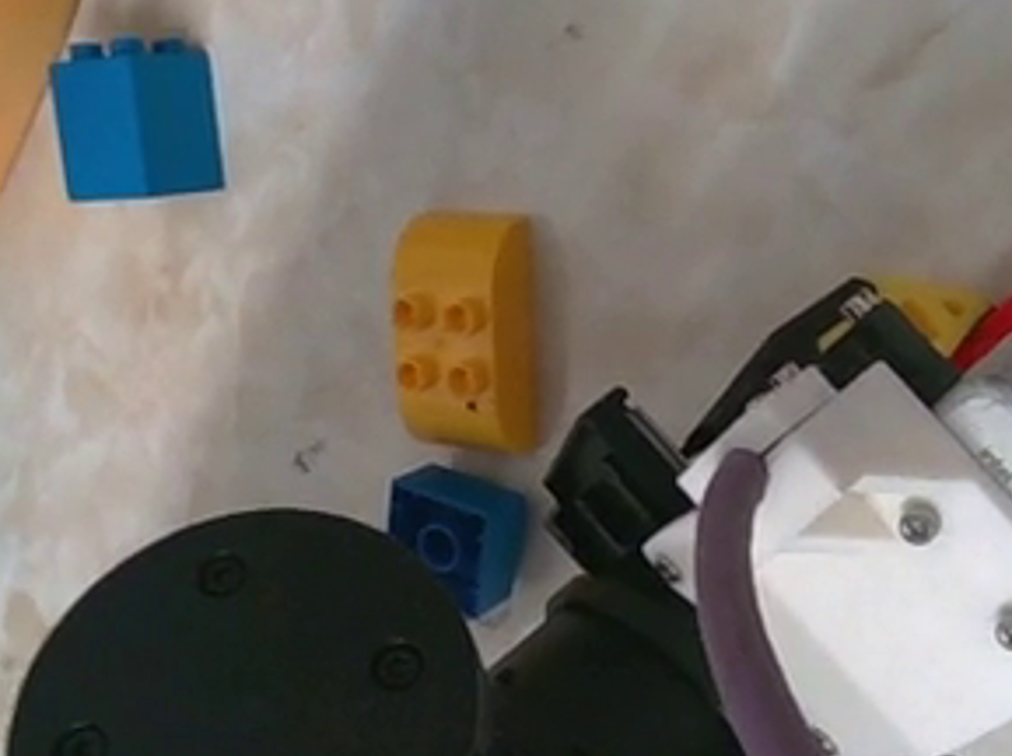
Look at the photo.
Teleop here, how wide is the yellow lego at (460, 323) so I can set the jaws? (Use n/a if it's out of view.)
3.8 centimetres
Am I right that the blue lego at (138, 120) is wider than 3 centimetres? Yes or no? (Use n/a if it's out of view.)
yes
